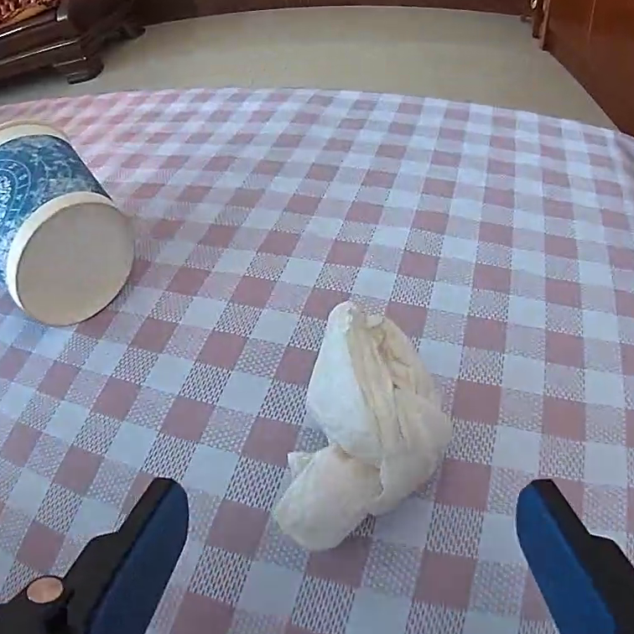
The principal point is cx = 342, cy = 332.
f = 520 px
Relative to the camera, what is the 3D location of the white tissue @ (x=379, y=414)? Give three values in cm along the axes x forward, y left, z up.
(11.7, -0.6, -1.5)
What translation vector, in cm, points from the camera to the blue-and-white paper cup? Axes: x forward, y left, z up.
(14.9, 11.3, 4.9)
